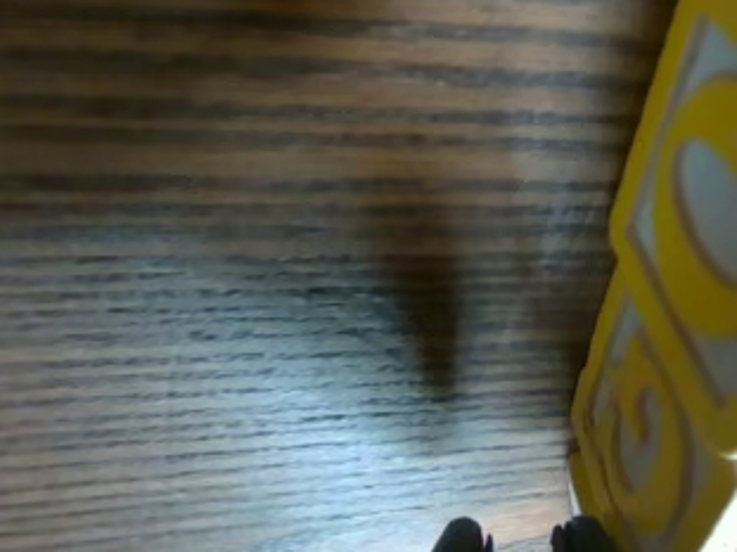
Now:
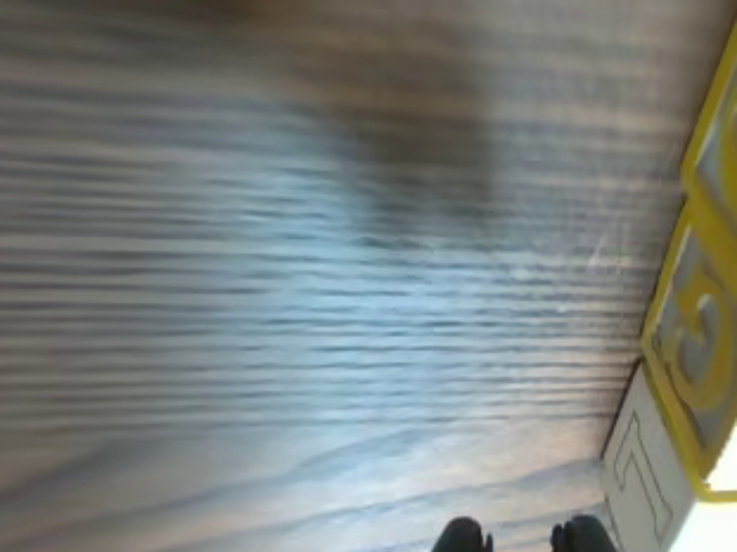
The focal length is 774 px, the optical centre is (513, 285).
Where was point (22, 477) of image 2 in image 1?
out of view
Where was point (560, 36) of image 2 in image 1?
[419, 62]
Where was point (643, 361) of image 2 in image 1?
[575, 441]
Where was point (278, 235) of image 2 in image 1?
[71, 337]
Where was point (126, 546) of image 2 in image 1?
out of view
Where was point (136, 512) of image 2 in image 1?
out of view
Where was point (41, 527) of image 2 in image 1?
out of view
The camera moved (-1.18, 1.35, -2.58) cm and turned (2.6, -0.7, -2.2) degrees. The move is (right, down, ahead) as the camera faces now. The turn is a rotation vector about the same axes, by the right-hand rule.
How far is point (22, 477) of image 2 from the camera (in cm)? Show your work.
Match in image 1: out of view, so can't triangulate
Depth by eye: about 12.2 cm
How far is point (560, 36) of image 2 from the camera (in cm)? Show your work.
Match in image 1: (419, 62)
Lens distortion: small
With the camera's turn undone = (419, 62) rotated by (-2.6, 0.7, 2.2) degrees = (437, 97)
Shift in x = 437 - 560 = -123 px
Pixels from centre = 437 - 513 = -76 px
Depth = (focal length * move right - pixels from centre * move ahead) / shift = (774 * (-1.18) - (-76) * (-2.58)) / (-123) = (-913.32 - 196.08) / (-123) = -1109.4 / (-123) = 9.0 cm
